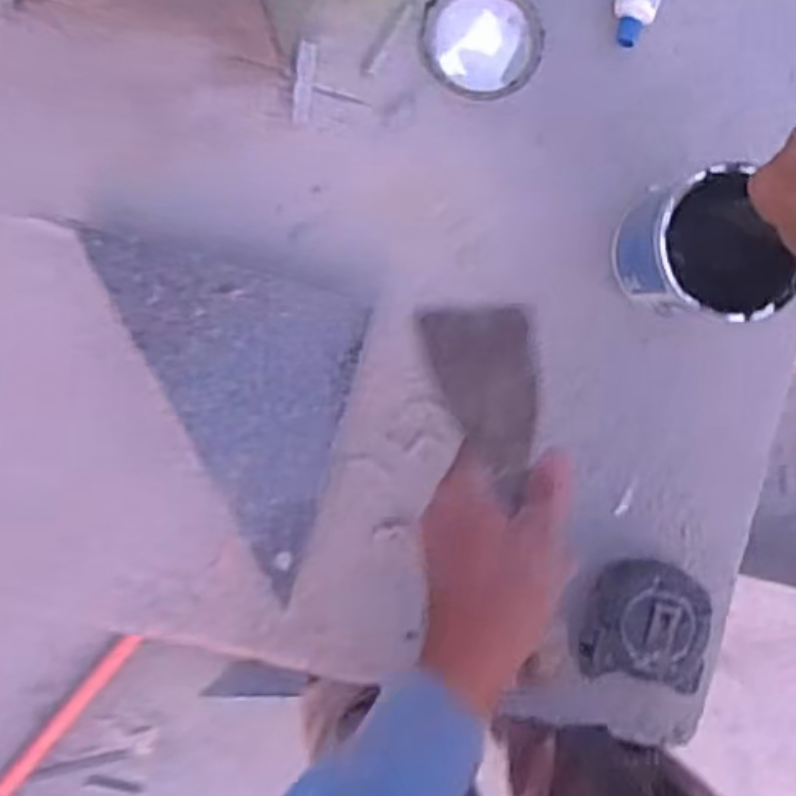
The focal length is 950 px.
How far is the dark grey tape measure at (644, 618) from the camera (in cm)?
66.4
